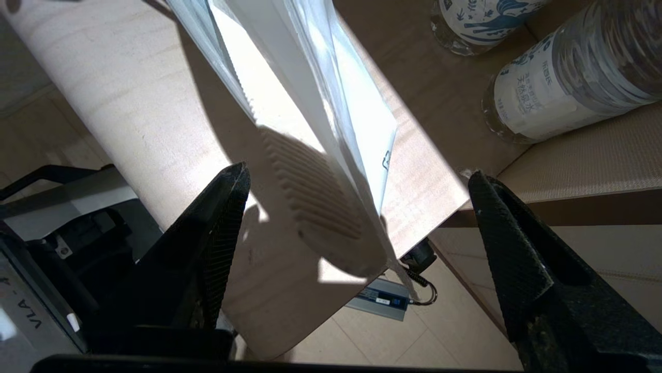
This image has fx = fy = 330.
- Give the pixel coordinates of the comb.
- [315, 206]
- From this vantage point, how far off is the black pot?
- The camera can't see the black pot from here.
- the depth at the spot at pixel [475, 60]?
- The spot at pixel [475, 60] sits about 28.6 centimetres away.
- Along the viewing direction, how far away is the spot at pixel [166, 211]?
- About 23.8 centimetres.
